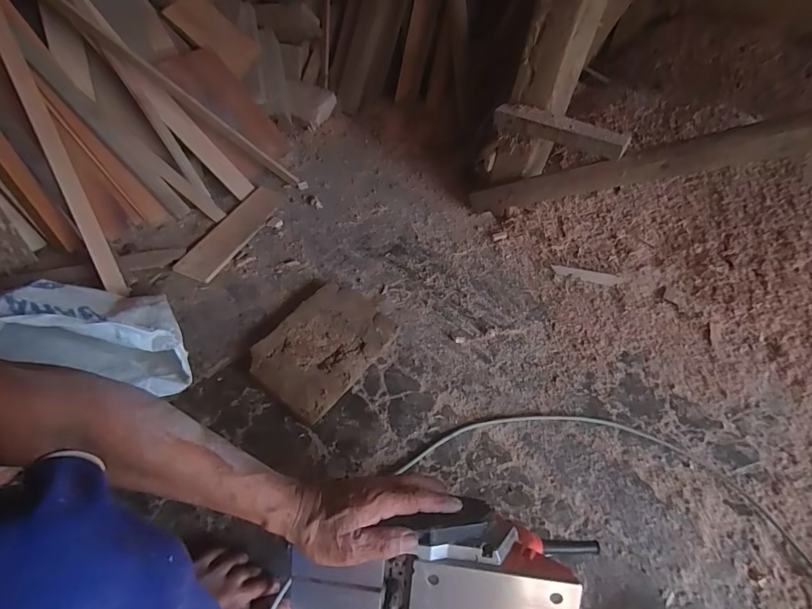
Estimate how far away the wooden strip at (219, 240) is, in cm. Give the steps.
Endpoints: (186, 277), (276, 192)
True span ≈ 26.2 cm
Apparent span = sqrt((276 - 186)^2 + (277 - 192)^2) = 124 px
Focal length ≈ 400 px
Depth = focal length * true span / apparent span = 400 * 26.2 / 124 = 84.5 cm
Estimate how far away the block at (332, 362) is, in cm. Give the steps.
Endpoints: (368, 298), (274, 395)
True span ≈ 22.8 cm
Apparent span = sqrt((368 - 274)^2 + (395 - 298)^2) = 135 px
Depth = focal length * true span / apparent span = 400 * 22.8 / 135 = 67.6 cm
